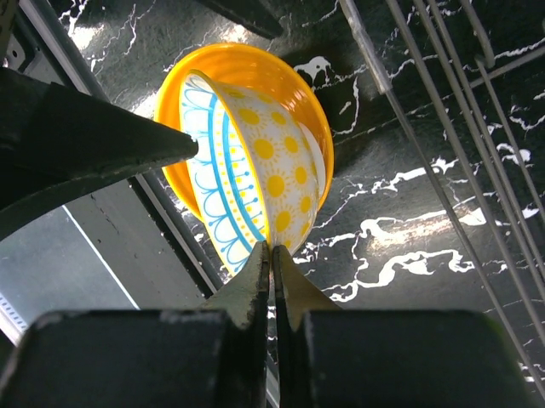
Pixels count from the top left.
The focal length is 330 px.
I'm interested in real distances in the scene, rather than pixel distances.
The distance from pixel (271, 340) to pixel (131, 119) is 11.2 centimeters.
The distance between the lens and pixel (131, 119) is 14.8 centimeters.
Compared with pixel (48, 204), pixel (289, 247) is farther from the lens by 4.7 centimeters.
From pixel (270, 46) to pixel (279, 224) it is 16.1 centimeters.
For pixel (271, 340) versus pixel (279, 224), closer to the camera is pixel (271, 340).
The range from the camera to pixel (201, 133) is 21.3 centimeters.
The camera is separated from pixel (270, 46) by 24.1 centimeters.
